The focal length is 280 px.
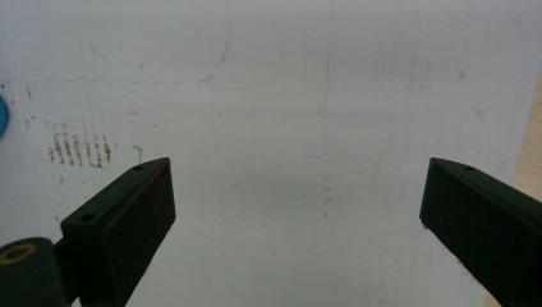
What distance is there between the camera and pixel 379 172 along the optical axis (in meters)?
0.22

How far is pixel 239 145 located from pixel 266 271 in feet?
0.40

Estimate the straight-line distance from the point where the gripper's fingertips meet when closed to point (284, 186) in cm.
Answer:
12.5

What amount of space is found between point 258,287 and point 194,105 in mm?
180

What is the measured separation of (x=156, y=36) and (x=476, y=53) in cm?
23.9

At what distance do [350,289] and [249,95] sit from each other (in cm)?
19.0

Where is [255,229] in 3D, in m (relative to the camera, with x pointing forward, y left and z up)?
(0.252, 0.014, -0.069)

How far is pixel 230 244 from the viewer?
26.2cm

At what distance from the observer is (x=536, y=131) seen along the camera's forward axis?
0.20 metres

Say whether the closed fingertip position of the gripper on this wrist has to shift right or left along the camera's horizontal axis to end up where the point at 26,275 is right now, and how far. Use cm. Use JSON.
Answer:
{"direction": "left", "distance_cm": 5.2}

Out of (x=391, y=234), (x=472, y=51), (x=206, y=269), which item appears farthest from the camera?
(x=206, y=269)

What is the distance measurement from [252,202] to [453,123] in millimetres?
167

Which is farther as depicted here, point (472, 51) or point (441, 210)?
point (472, 51)

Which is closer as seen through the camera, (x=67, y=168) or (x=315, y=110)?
(x=315, y=110)

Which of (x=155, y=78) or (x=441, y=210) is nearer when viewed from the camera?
(x=441, y=210)

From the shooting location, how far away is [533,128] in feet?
0.65

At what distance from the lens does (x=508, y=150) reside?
19.2 centimetres

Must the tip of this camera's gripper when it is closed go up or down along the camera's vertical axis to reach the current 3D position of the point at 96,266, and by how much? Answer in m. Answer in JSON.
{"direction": "down", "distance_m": 0.018}

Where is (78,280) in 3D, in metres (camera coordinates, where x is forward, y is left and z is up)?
(0.059, 0.041, -0.027)

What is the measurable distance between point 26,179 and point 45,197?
1.13 inches

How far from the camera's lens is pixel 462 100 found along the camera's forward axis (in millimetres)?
192

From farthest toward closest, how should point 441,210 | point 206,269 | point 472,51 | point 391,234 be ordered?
point 206,269, point 391,234, point 472,51, point 441,210

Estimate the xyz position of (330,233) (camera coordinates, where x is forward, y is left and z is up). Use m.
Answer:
(0.236, -0.051, -0.068)

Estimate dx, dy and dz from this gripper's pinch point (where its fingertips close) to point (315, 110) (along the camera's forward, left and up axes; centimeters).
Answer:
(10.4, -2.6, 4.0)

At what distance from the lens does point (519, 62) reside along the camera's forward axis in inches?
7.06

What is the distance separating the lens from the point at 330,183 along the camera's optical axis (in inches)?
8.92

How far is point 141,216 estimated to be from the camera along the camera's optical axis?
0.07 metres
